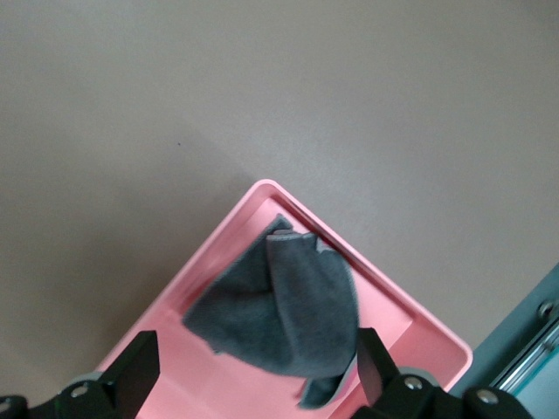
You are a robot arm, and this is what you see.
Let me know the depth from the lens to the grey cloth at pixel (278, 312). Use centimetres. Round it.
About 36cm

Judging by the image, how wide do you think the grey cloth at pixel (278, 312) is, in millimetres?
About 168mm

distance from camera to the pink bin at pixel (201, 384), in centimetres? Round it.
About 39cm

